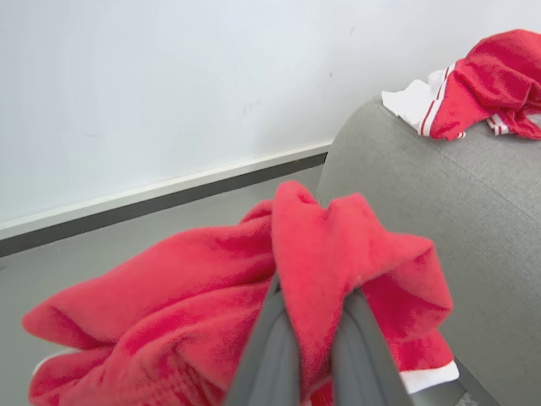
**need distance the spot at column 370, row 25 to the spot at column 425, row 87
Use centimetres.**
29.2 cm

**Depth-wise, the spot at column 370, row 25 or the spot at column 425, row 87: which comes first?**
the spot at column 425, row 87

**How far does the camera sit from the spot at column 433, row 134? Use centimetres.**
40.0 cm

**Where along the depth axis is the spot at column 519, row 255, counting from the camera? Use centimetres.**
33.8 cm

